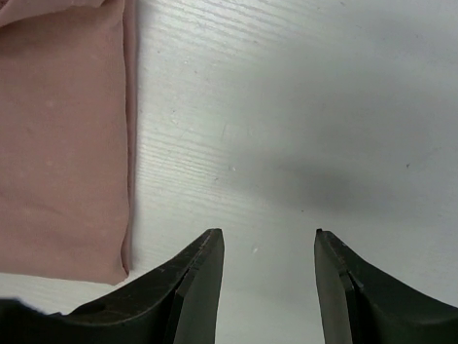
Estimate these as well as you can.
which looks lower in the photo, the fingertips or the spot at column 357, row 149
the fingertips

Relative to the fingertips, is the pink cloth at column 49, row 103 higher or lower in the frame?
higher

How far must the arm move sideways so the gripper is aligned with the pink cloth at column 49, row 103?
left 11.2 centimetres

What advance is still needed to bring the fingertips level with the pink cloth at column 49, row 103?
~7.5 centimetres

